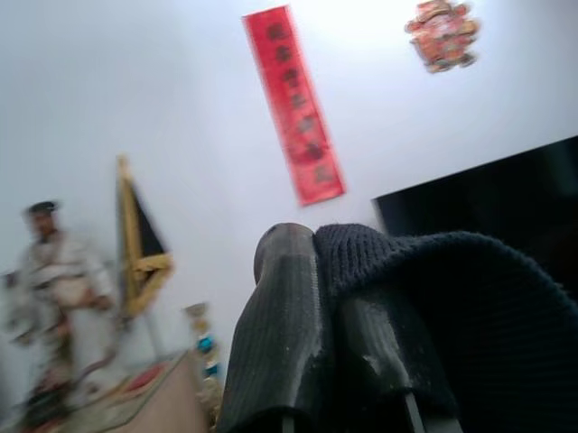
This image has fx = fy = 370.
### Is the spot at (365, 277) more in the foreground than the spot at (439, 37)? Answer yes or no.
yes

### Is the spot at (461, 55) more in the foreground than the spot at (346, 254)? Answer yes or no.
no

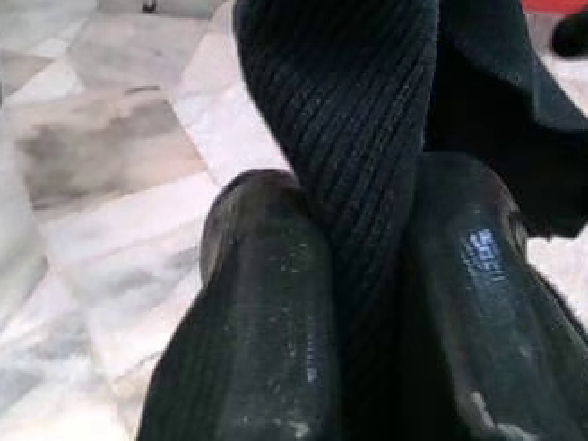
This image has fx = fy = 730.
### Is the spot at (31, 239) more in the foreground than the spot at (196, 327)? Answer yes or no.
no

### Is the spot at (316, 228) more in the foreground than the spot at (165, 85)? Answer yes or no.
yes

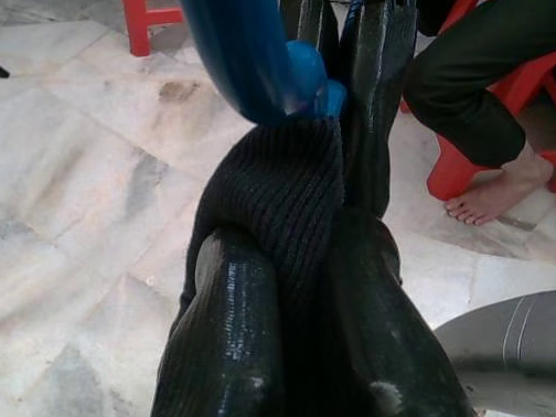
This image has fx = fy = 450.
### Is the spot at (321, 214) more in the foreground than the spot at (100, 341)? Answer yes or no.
yes

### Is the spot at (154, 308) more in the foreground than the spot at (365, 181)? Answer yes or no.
no

